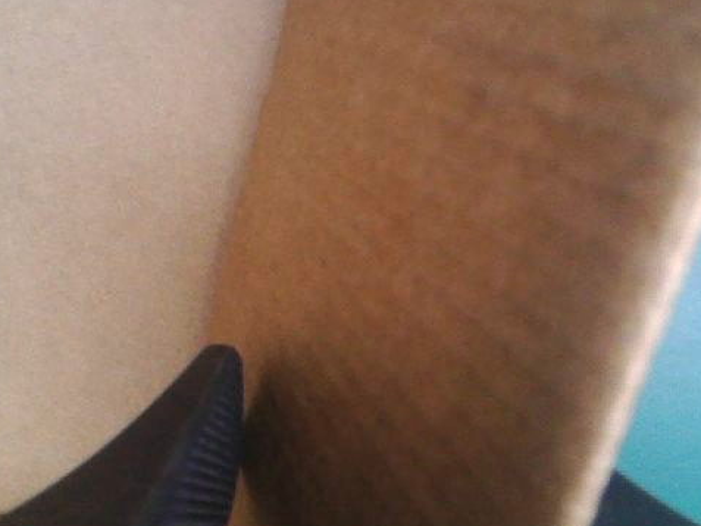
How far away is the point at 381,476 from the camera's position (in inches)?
3.49

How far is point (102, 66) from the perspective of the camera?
0.15 metres

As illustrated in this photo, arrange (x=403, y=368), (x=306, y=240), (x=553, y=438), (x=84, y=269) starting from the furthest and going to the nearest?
1. (x=84, y=269)
2. (x=306, y=240)
3. (x=403, y=368)
4. (x=553, y=438)

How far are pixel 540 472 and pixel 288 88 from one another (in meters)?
0.10

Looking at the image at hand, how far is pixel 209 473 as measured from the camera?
99 millimetres

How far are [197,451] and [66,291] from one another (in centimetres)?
9.3

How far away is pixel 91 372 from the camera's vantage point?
0.18m

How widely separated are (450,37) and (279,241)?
59 millimetres

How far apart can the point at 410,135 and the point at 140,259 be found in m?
0.10

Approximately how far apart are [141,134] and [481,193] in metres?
0.10

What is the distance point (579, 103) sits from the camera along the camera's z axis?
0.216 feet

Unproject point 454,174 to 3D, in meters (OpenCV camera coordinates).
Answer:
(0.012, -0.010, 0.082)

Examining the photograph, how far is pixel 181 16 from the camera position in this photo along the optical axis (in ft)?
0.50

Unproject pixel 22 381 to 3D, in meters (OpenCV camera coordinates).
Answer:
(-0.079, 0.028, 0.177)

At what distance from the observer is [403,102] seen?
0.311ft

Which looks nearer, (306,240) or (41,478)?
(306,240)

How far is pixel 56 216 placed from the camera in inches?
6.47

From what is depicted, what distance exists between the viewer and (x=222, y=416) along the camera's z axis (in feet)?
0.34

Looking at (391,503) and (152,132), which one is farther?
(152,132)

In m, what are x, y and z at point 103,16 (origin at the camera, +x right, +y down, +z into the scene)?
(-0.053, -0.052, 0.151)

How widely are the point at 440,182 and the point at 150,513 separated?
1.84 inches

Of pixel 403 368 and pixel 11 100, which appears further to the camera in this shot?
pixel 11 100

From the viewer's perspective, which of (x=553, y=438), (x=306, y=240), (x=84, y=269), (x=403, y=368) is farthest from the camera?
(x=84, y=269)
